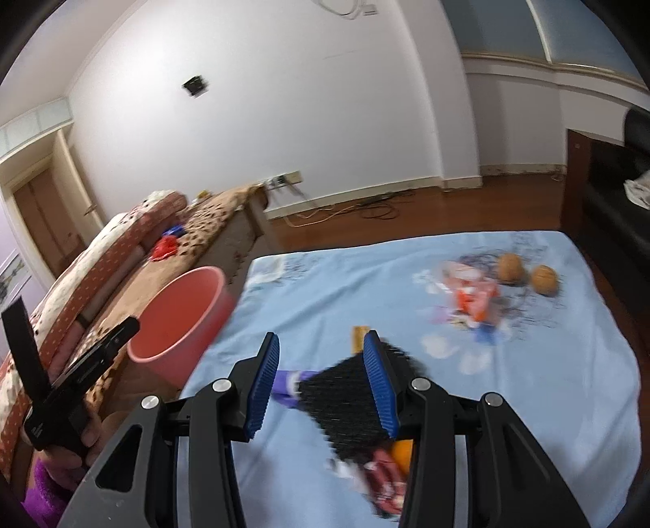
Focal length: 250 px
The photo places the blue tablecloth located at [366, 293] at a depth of 0.31 metres.
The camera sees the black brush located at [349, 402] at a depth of 0.17 metres.
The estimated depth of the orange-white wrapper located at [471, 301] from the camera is 0.22 metres.
